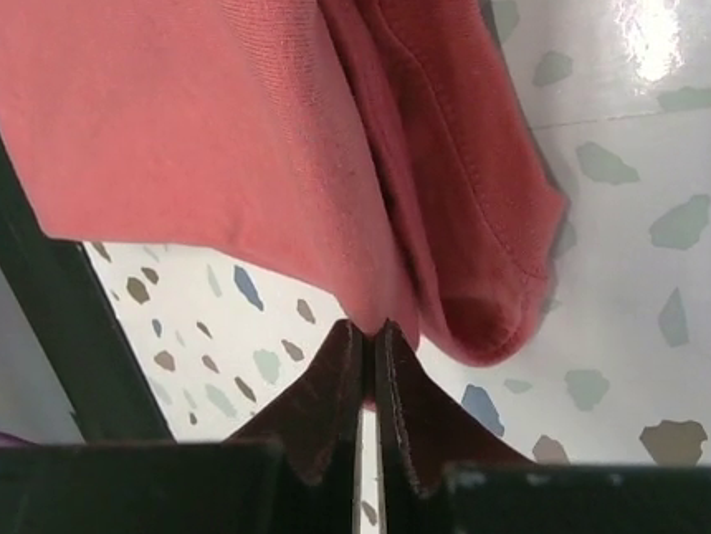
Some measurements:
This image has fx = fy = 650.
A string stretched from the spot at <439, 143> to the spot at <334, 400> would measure 3.0 inches.
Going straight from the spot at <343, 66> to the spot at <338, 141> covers 1.0 inches.
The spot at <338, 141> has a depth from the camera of 4.9 inches.
